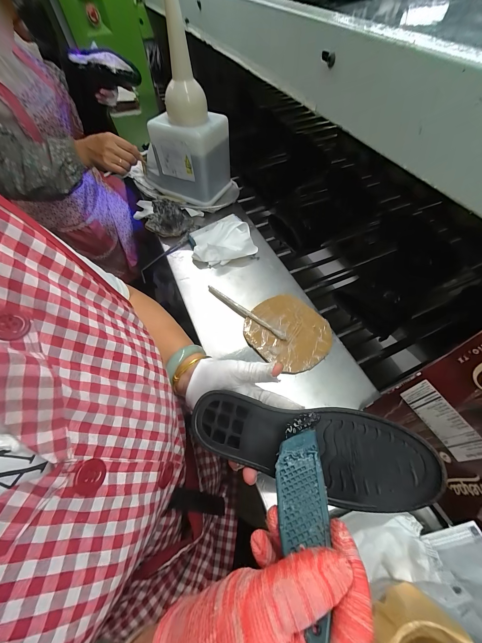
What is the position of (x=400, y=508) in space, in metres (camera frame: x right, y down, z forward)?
(0.127, 0.148, 0.185)

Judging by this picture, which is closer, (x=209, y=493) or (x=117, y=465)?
(x=117, y=465)

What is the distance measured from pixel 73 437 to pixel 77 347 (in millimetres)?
71

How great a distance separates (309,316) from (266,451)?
0.949ft

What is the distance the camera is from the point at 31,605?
0.471 ft

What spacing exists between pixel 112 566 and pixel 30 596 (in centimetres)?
4.9

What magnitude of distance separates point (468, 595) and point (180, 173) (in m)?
0.824

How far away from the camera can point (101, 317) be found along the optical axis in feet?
0.722

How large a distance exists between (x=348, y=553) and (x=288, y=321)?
34.3 centimetres

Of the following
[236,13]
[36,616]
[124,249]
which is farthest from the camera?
[124,249]

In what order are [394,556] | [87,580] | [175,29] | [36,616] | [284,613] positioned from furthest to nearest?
1. [175,29]
2. [394,556]
3. [87,580]
4. [36,616]
5. [284,613]

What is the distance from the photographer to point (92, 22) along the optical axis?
3.109ft

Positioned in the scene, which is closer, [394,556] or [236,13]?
[394,556]

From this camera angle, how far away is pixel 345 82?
484 millimetres

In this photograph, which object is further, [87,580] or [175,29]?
[175,29]

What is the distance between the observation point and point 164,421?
245 mm

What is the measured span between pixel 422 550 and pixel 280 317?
343mm

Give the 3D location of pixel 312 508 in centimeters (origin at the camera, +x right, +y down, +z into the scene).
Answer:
(5.1, 13.3, 16.6)

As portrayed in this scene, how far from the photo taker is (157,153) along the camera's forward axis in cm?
56.9

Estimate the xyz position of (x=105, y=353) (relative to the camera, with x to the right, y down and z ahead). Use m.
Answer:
(-0.123, 0.029, 0.213)

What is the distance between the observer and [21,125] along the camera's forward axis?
649 millimetres

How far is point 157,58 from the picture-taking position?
1021 millimetres

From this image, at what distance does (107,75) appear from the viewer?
2.440 feet
